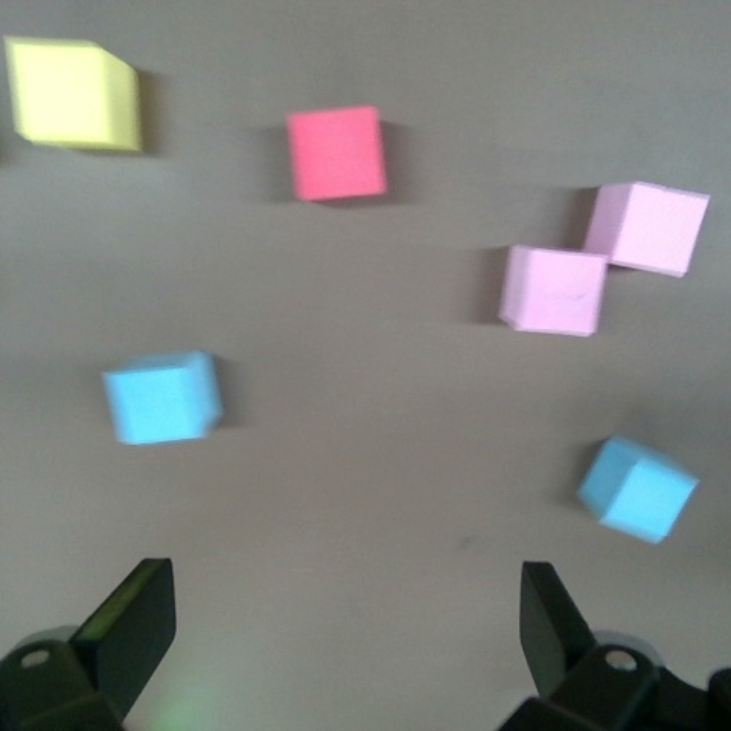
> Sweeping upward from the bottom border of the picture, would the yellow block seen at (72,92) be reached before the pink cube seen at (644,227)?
No
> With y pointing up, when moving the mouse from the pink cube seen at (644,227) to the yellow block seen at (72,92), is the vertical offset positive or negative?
Positive
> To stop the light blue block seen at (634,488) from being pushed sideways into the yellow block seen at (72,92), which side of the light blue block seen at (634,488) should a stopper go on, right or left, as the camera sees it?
Left
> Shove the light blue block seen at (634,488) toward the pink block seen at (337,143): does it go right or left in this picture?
Left
